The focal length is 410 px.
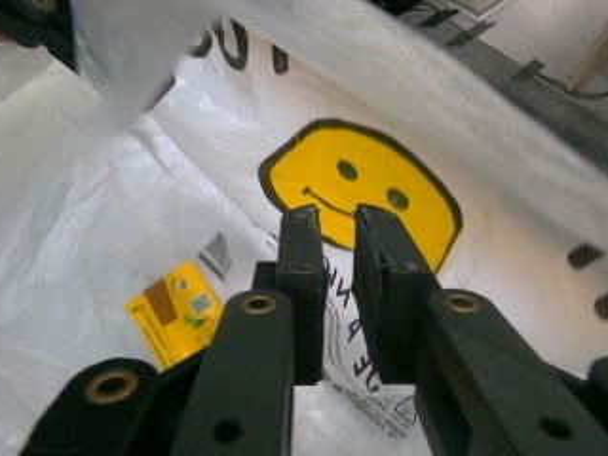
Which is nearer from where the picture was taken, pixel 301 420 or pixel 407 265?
pixel 407 265

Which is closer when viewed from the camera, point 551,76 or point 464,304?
point 464,304

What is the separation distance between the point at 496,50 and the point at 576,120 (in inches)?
14.66

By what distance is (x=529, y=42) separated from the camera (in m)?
1.41

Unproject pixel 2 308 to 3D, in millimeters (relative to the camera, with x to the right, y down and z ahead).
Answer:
(-236, 64, 328)

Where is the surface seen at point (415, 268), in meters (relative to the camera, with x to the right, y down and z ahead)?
(0.021, 0.008, 0.078)

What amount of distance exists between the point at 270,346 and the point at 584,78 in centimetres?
160.0

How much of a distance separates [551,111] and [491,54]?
0.30m

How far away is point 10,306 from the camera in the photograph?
32.7 centimetres

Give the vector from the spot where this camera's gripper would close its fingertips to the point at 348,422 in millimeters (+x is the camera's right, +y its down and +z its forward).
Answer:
(18, 121, 157)

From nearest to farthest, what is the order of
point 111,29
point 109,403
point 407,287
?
1. point 109,403
2. point 407,287
3. point 111,29

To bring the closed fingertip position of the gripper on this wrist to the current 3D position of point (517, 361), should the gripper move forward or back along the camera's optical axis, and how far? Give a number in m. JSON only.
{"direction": "back", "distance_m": 0.054}

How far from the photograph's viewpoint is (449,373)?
0.06 m

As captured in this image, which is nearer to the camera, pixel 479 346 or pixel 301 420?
pixel 479 346

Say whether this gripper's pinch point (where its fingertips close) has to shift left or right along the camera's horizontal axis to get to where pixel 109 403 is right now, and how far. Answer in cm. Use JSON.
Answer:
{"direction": "left", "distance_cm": 3.7}

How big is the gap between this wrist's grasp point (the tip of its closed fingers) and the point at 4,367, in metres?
0.32

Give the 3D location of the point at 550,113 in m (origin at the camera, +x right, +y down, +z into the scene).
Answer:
(0.765, -0.357, 1.258)

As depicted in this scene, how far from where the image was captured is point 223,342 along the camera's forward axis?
0.207ft

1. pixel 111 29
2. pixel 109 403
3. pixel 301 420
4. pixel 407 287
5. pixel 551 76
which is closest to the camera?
pixel 109 403

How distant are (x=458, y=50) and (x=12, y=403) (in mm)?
1549

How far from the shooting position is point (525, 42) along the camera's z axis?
4.624ft

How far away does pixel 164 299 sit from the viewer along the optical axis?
0.21 meters

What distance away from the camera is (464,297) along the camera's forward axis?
7.3 centimetres

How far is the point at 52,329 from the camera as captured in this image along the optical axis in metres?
0.32

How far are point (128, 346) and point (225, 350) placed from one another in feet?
0.90

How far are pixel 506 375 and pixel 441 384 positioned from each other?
1.3 centimetres

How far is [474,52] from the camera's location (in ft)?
4.64
